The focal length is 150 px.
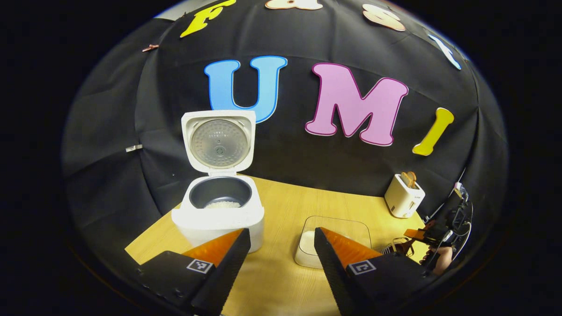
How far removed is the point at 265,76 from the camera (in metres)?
0.451

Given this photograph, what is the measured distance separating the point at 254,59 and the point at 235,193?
1.839 ft

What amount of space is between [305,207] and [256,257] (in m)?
0.328

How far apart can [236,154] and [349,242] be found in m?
0.478

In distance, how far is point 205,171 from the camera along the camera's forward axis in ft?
1.670

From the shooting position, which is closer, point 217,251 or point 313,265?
point 217,251

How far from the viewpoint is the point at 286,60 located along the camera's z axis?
0.405m

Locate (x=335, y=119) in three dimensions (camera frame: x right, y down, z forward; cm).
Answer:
(19.3, -15.7, 49.3)

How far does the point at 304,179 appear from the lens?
2.307 ft

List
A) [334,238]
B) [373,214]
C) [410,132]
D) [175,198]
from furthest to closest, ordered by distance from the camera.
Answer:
[175,198] → [373,214] → [410,132] → [334,238]

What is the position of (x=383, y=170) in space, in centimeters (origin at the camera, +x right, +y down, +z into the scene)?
(47.1, 5.8, 57.1)

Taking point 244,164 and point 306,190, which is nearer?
point 244,164

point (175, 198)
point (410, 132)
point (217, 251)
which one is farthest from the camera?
point (175, 198)

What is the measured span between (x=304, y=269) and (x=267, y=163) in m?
0.514

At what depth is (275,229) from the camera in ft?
1.556

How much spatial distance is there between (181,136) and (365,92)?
34.18 inches

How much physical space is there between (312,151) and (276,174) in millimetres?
224

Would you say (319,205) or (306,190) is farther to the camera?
(306,190)

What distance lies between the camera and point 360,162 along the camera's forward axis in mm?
576

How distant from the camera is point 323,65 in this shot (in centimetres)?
38.6

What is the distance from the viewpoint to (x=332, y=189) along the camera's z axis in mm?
696

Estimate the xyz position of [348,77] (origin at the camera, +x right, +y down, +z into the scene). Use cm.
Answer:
(21.6, -30.1, 39.1)

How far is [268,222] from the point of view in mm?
506
